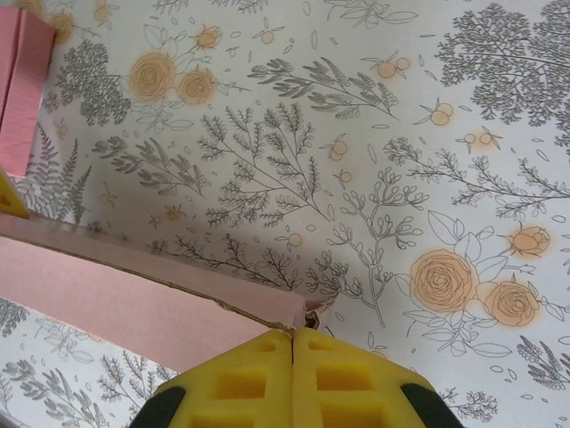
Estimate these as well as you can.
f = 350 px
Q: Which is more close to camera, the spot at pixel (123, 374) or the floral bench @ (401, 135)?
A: The floral bench @ (401, 135).
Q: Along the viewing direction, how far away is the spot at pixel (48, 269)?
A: 12.2 centimeters.
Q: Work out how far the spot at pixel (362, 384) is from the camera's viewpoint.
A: 7.1 centimeters.
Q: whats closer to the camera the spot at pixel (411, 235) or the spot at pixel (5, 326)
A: The spot at pixel (411, 235).
